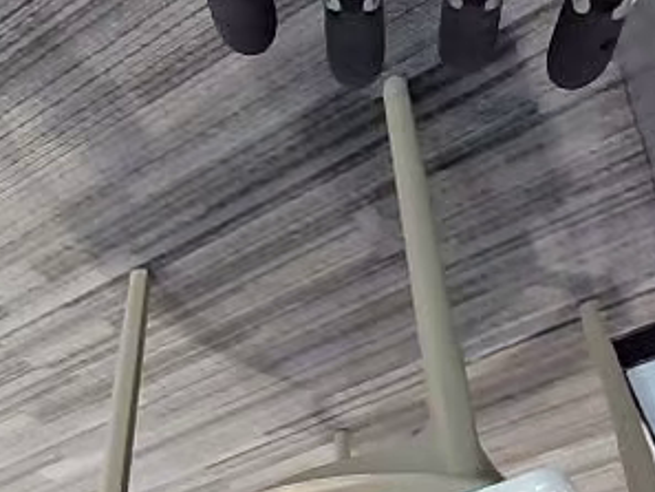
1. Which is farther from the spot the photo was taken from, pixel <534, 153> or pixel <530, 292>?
Pixel <530, 292> is further.
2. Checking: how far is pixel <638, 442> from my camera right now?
67.3 centimetres.
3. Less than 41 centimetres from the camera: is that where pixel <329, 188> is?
No.
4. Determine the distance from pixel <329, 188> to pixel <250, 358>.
The distance is about 27.3 centimetres.
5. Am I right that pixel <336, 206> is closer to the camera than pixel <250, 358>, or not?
Yes.
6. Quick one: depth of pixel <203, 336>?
Its depth is about 84.4 centimetres.
